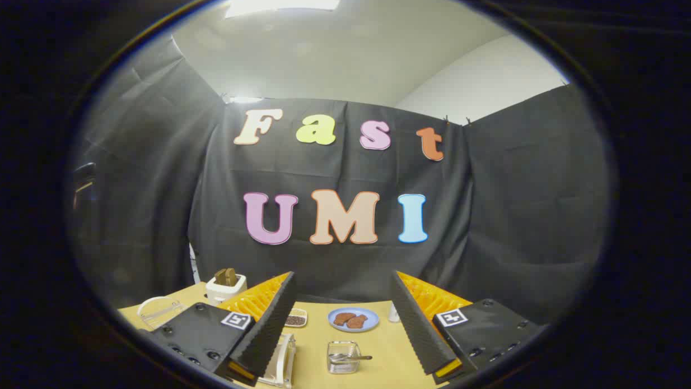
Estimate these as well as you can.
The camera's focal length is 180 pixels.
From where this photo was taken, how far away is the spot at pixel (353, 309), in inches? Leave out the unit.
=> 25.0
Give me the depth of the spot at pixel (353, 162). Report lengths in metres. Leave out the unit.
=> 1.034
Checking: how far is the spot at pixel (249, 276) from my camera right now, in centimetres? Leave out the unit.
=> 81.5
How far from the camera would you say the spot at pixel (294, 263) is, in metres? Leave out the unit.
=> 0.858
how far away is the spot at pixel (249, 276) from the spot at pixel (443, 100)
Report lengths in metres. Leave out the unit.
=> 2.448
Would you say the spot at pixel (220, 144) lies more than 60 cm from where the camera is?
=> yes
